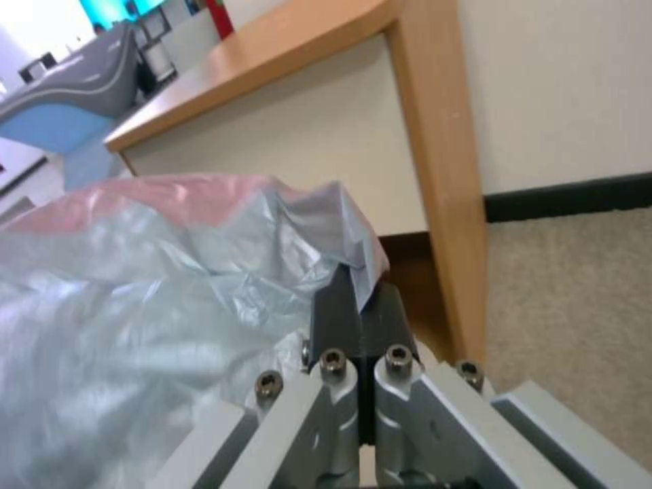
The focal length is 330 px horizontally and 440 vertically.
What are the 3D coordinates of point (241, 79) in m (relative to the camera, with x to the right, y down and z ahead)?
(-0.079, -0.117, 0.307)

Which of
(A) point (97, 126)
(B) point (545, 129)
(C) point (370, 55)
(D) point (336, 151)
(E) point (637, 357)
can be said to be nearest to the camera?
(C) point (370, 55)

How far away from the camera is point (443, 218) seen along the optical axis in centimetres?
35.1

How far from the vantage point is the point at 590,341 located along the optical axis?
50.2 cm

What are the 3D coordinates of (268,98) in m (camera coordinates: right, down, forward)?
(-0.056, -0.109, 0.323)

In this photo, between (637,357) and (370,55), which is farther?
(637,357)

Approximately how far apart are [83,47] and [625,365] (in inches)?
224.52

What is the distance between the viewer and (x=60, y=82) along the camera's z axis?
411.3cm

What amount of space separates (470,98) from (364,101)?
0.429 meters

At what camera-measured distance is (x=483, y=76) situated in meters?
0.608

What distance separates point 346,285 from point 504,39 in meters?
0.603

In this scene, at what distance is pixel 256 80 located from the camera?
0.300m

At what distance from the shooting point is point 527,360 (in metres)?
0.522

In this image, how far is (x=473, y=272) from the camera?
0.509 metres

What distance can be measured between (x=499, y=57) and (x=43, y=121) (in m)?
5.490

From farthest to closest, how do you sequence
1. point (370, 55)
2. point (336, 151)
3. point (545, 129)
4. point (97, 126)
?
point (97, 126)
point (545, 129)
point (336, 151)
point (370, 55)

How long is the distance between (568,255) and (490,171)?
19.2cm

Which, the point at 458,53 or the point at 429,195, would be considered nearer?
the point at 429,195

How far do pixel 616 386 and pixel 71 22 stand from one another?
602.4 cm

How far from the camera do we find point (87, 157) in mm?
4329

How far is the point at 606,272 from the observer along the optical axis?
556mm

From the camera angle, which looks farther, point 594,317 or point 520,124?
point 520,124

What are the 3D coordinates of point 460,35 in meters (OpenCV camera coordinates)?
(0.221, -0.261, 0.542)
